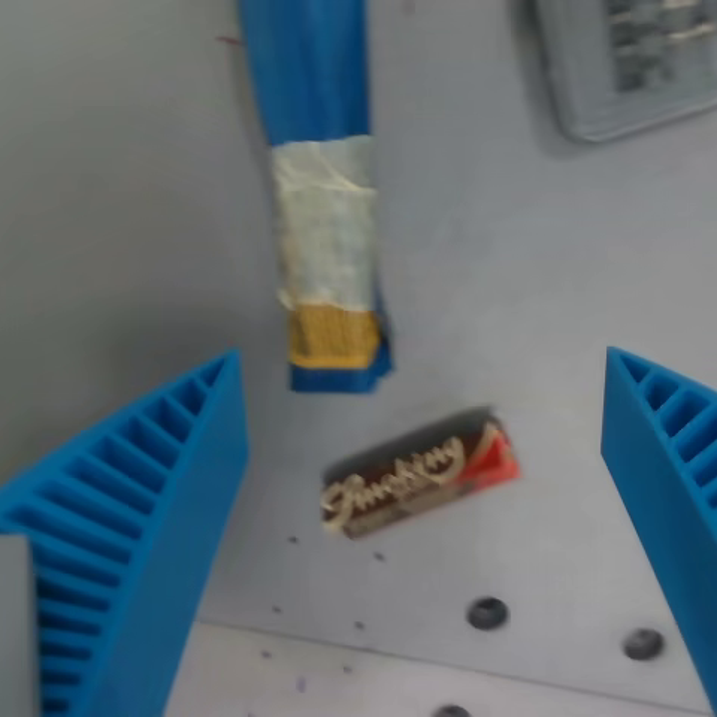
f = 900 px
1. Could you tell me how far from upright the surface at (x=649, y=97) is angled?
80 degrees
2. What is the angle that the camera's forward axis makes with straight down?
24 degrees
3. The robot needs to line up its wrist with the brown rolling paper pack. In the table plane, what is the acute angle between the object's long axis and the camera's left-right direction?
25 degrees
